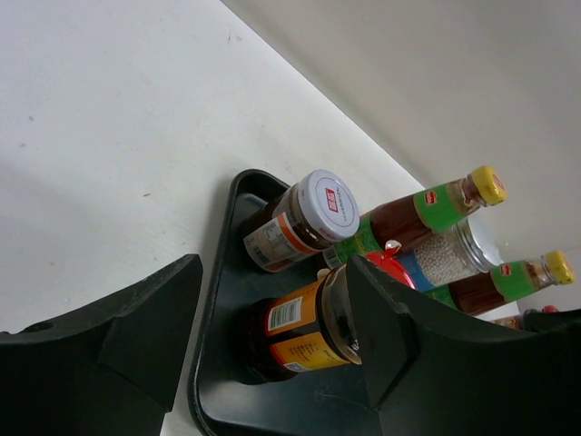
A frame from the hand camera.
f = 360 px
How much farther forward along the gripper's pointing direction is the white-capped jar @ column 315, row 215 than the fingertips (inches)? 3.7 in.
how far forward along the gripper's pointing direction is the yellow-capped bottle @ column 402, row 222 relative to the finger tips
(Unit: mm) About 120 mm along the axis.
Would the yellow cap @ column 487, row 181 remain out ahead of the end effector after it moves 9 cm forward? yes
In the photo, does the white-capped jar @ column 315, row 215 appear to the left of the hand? no
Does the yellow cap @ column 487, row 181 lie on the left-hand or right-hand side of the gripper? Looks like right.
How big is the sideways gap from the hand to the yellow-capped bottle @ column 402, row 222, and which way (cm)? Roughly 11.2 cm to the right for the yellow-capped bottle @ column 402, row 222.
